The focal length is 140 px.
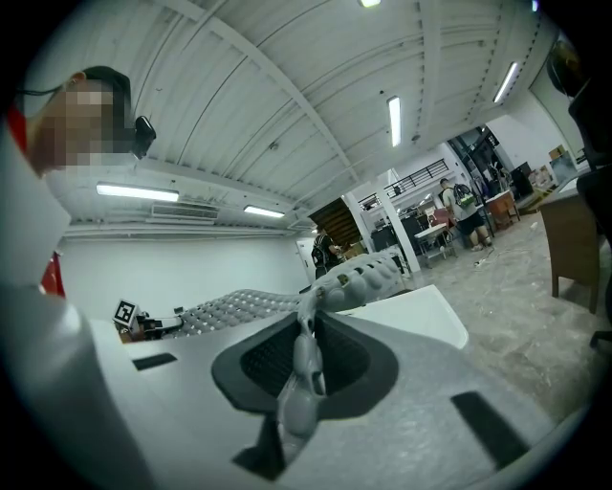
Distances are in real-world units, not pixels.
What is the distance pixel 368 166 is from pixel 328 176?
1148 millimetres

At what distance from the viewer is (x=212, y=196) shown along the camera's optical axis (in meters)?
2.398

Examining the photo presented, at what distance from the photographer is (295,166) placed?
255.7cm

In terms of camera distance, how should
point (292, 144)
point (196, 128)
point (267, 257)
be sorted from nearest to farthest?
point (196, 128) < point (292, 144) < point (267, 257)

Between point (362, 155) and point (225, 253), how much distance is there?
4058 mm

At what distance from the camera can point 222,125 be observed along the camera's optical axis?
51.19 inches

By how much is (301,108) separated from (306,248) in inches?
198.77

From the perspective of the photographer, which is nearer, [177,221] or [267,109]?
[267,109]

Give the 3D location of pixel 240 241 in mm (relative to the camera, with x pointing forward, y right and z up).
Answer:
(3868, -1922, -36)

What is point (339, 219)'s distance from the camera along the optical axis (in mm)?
4865

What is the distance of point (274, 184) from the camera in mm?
2873

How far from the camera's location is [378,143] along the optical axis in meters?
2.533

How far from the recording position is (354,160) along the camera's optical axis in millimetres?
2951

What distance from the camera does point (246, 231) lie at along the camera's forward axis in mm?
3653

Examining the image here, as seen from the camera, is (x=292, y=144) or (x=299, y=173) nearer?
(x=292, y=144)

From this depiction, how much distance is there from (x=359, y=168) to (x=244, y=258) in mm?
3868

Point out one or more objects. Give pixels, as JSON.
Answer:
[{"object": "mat", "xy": [360, 278]}]

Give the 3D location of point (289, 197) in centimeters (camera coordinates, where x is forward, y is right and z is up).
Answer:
(361.7, -48.7, 110.7)
